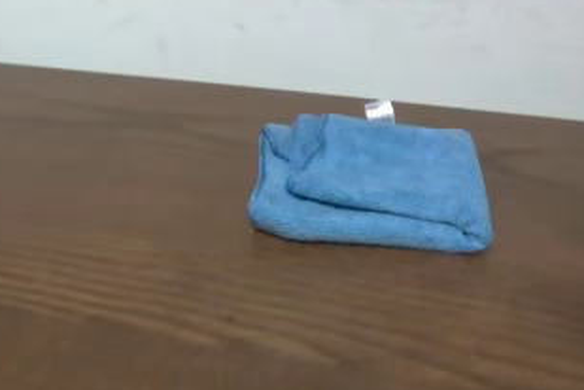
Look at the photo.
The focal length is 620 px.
the blue cloth near (363, 182) length (centimeters): 15.5
